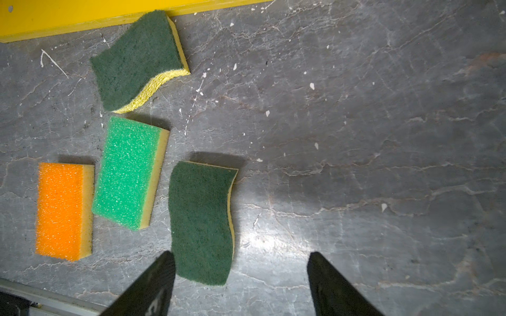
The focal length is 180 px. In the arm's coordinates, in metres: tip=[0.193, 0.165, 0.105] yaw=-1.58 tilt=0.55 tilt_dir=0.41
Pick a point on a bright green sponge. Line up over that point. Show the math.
Bright green sponge: pixel (129, 172)
Where the gripper would land: (262, 210)
Error right in the image ≈ -0.152 m
Error up in the image ≈ 0.039 m
Image right, in the arm's axes = (cos(yaw), sin(yaw)) = (cos(-1.58), sin(-1.58)) = (-0.009, -1.000)
Image up, in the arm's axes = (-sin(yaw), cos(yaw)) = (1.000, -0.009)
Move = error right * image right + error up * image up = -0.152 * (-0.009, -1.000) + 0.039 * (1.000, -0.009) = (0.040, 0.152) m
Target = tip + move = (0.193, 0.165) + (0.040, 0.152) = (0.233, 0.317) m
Length of the move = sqrt(0.040^2 + 0.152^2) = 0.157 m
Lined up before the move (within 0.02 m)? 0.157 >= 0.02, so no
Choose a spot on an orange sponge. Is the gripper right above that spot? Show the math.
Orange sponge: pixel (61, 210)
Where the gripper would land: (262, 210)
Error right in the image ≈ -0.260 m
Error up in the image ≈ -0.009 m
Image right, in the arm's axes = (cos(yaw), sin(yaw)) = (cos(-1.58), sin(-1.58)) = (-0.009, -1.000)
Image up, in the arm's axes = (-sin(yaw), cos(yaw)) = (1.000, -0.009)
Move = error right * image right + error up * image up = -0.260 * (-0.009, -1.000) + (-0.009) * (1.000, -0.009) = (-0.007, 0.260) m
Target = tip + move = (0.193, 0.165) + (-0.007, 0.260) = (0.186, 0.425) m
Length of the move = sqrt((-0.007)^2 + 0.260^2) = 0.260 m
Lined up (within 0.02 m)? 0.260 >= 0.02, so no
